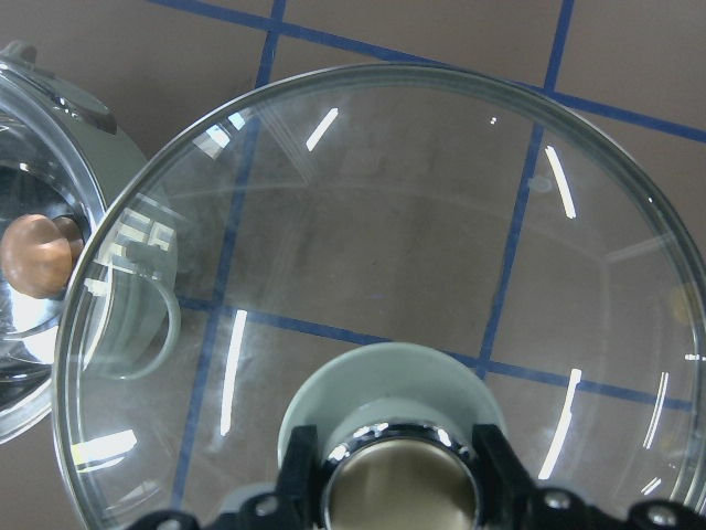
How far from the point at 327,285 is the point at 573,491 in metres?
0.297

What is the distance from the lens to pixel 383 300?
0.417m

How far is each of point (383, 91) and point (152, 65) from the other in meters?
0.300

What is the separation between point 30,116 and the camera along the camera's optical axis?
0.291 m

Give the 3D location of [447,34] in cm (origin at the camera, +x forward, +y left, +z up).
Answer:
(42.2, -7.3, 18.8)

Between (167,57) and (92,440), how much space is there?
328mm

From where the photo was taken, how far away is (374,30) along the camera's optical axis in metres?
0.419

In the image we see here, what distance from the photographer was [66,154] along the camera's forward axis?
0.955ft

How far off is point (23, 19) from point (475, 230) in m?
0.407

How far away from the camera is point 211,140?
183mm

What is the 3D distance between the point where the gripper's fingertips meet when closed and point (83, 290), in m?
0.118

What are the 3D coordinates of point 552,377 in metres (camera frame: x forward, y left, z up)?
(0.449, -0.169, -0.102)

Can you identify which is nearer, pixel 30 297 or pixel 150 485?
pixel 150 485

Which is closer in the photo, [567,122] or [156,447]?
[567,122]

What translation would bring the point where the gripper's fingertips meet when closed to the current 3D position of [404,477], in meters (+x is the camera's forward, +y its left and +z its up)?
(-0.037, 0.000, 0.008)

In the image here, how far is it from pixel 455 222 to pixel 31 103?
1.031ft

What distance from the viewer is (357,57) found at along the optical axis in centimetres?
42.0

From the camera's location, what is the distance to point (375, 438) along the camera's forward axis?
125mm

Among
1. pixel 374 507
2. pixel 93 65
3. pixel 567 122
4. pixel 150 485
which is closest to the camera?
pixel 374 507

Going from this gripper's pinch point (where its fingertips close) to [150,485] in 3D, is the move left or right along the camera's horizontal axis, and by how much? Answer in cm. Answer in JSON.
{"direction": "left", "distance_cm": 9.3}

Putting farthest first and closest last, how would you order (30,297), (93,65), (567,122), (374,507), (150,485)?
(93,65)
(30,297)
(150,485)
(567,122)
(374,507)

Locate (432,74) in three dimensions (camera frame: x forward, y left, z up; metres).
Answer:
(0.178, -0.026, 0.065)

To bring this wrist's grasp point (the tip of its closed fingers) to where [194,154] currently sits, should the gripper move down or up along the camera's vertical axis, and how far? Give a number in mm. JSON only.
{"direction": "up", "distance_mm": 99}

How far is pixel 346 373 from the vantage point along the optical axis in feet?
0.477

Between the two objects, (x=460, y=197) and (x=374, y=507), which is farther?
(x=460, y=197)

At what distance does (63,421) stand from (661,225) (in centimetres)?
22.3

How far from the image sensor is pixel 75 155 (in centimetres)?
28.9
